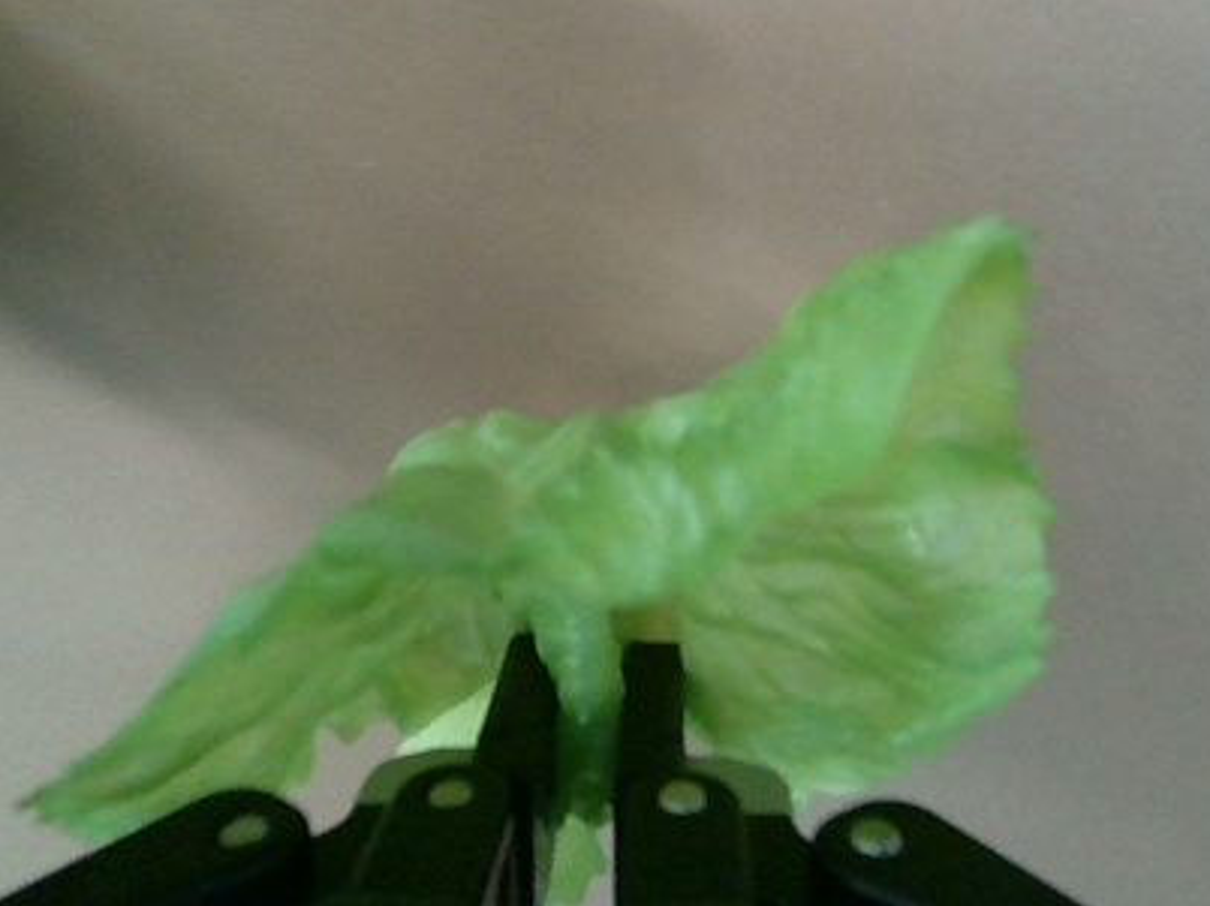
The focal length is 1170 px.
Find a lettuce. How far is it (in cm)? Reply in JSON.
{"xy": [829, 516], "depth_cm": 14.4}
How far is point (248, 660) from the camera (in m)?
0.137
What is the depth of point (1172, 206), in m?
0.161
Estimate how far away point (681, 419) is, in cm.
14.9
